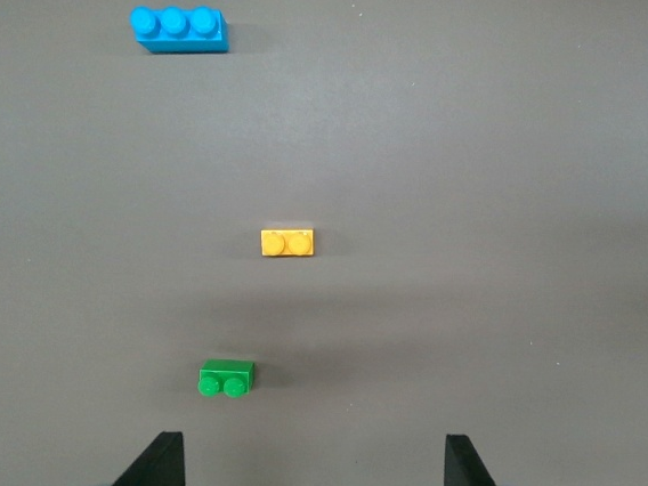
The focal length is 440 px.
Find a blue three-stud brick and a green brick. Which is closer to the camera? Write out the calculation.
Blue three-stud brick: at (172, 29), depth: about 47.8 cm
Green brick: at (231, 377), depth: about 56.7 cm
Comparison: 47.8 < 56.7
Answer: blue three-stud brick
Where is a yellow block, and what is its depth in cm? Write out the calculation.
Pixel: (276, 242)
Edge pixels: (261, 243), (313, 243)
Size in the image = 313 - 261 = 52 px
Real size: about 6.1 cm
Depth = focal length * real size / size in the image = 440 * 6.1 / 52 = 51.6 cm
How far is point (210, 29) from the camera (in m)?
0.483
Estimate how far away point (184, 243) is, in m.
0.571
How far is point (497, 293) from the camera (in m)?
0.606
